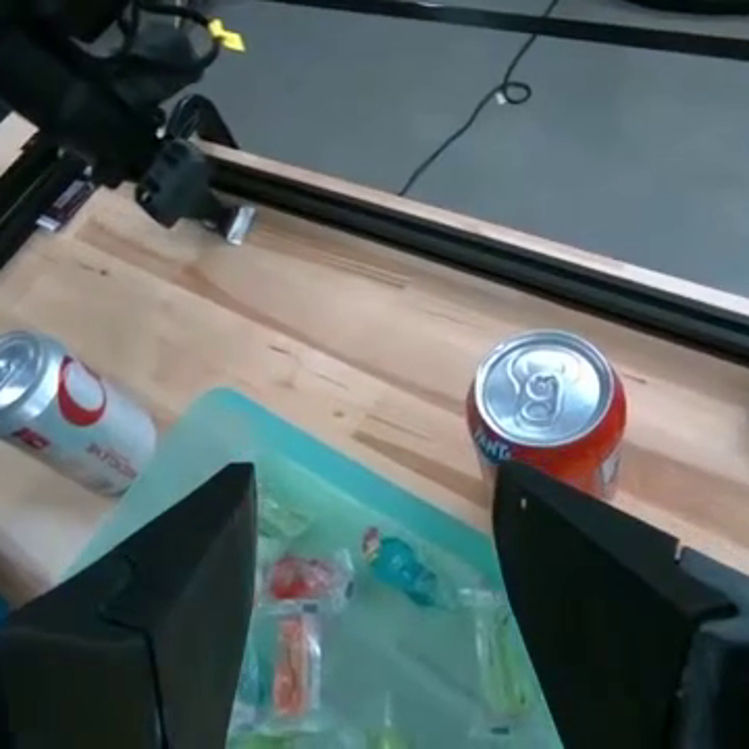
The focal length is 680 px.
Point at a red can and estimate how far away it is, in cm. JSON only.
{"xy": [548, 417], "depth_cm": 26.9}
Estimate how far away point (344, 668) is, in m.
0.36
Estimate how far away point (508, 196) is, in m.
1.57
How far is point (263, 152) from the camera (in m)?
1.93
